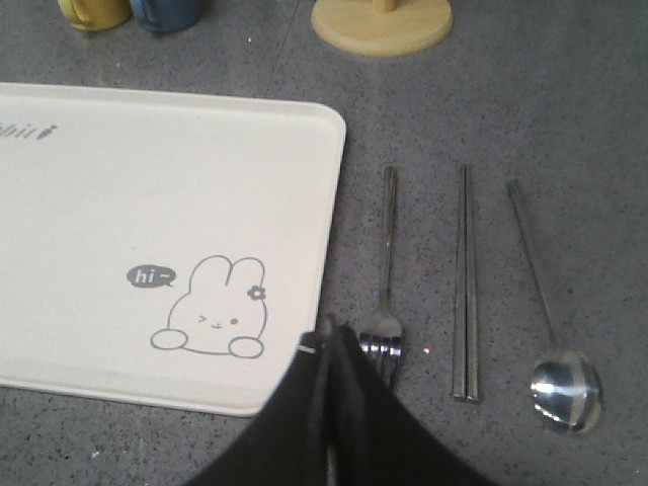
Advance the TCP 30 cm along its approach direction: would it remain short of the silver fork at x=381, y=329? Answer: no
Advance the TCP 19 cm along its approach direction: would it remain short of the white plate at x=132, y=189? Answer: yes
Advance the TCP 5.6 cm along its approach direction: would it remain short of the spoon at x=565, y=384? Answer: yes
